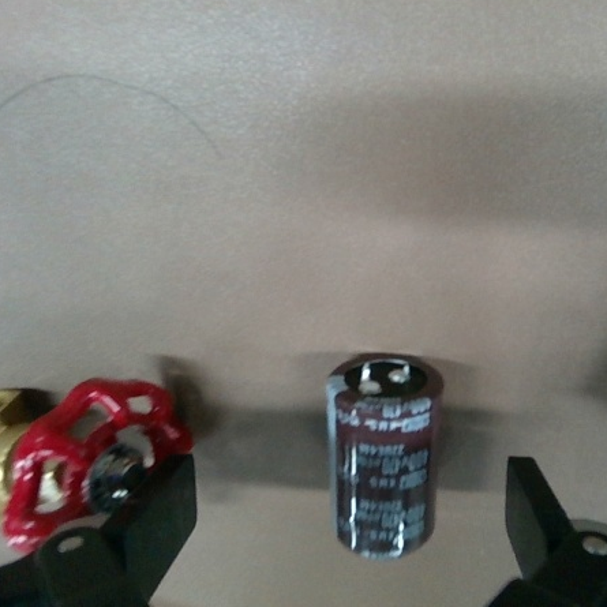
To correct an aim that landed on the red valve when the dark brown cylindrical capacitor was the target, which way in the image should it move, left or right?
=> right
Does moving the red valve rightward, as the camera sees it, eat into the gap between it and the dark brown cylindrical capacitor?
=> yes
